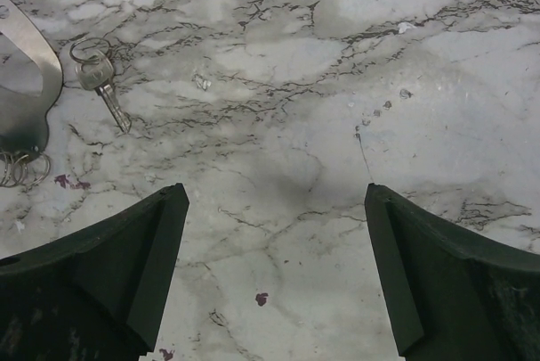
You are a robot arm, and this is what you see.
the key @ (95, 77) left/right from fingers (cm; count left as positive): 11.4
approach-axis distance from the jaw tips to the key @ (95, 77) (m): 0.094
